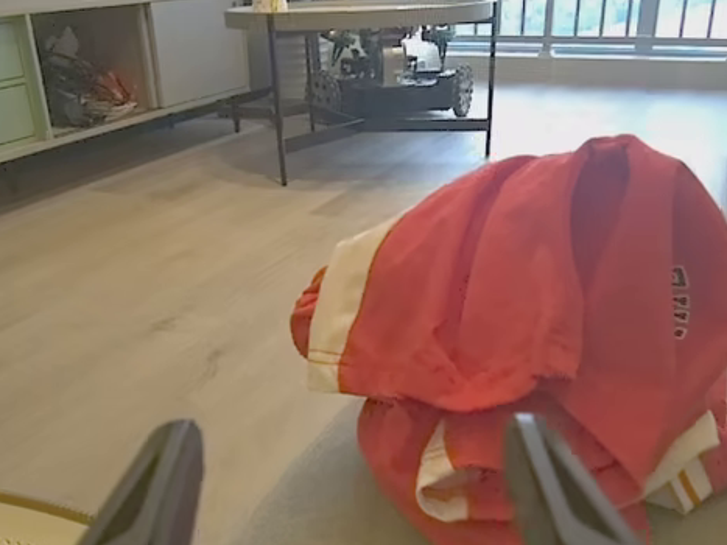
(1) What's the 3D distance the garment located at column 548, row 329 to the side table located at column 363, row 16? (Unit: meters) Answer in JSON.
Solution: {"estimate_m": 1.915}
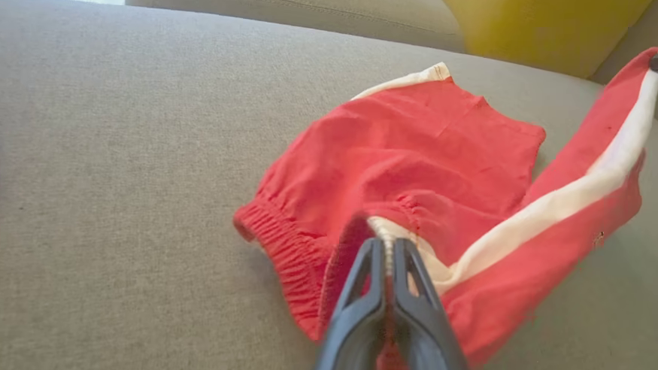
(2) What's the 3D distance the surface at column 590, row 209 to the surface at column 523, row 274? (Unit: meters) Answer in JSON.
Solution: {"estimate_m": 0.043}
